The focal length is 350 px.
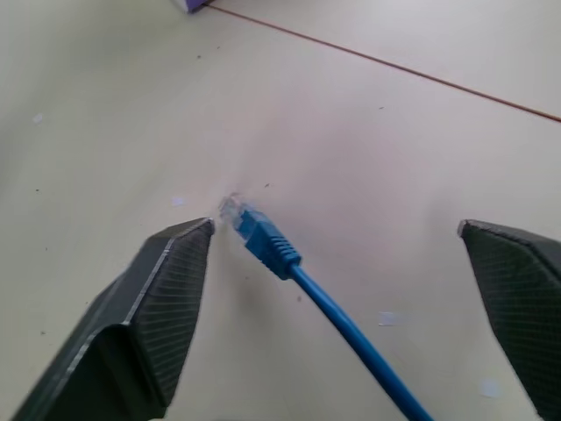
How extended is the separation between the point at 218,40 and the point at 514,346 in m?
0.182

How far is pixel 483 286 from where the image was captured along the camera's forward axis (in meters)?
0.090

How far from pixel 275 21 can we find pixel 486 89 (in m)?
0.109

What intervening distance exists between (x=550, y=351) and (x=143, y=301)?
0.250 feet

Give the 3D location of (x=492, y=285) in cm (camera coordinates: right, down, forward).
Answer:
(5.4, 1.9, 8.6)

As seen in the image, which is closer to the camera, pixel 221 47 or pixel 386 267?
pixel 386 267

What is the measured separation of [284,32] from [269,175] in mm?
88

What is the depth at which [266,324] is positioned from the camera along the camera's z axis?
0.105 m

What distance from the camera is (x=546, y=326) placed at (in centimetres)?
6.5

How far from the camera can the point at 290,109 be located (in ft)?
0.511

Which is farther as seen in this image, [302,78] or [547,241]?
[302,78]

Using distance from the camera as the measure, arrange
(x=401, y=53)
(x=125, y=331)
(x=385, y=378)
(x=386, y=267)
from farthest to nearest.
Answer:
(x=401, y=53) > (x=386, y=267) > (x=385, y=378) > (x=125, y=331)

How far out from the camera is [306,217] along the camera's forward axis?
12.9cm

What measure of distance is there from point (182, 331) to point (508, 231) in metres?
0.080

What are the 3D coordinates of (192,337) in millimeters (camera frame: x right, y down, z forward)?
(-20, 31, 83)

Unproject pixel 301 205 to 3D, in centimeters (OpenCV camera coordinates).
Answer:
(1.0, -0.2, 13.2)

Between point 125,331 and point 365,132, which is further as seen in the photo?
point 365,132

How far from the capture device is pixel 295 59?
17.0cm

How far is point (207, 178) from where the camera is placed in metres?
0.143

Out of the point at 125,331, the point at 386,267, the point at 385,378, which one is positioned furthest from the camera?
the point at 386,267

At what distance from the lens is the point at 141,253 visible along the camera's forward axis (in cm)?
7.2

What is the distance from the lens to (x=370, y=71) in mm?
161

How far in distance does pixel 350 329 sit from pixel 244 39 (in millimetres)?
158
